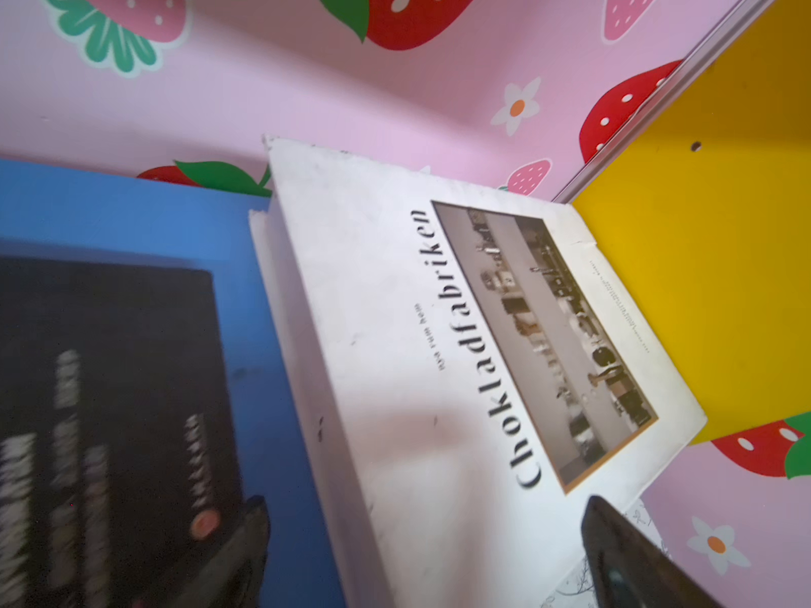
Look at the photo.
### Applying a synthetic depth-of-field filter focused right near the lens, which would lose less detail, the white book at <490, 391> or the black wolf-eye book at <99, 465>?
the black wolf-eye book

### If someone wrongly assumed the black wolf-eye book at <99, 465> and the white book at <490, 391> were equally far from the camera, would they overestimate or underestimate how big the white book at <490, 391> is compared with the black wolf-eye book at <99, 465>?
underestimate

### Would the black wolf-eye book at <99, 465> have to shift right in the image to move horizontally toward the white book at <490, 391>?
yes

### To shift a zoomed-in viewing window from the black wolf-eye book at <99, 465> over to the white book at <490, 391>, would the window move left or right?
right

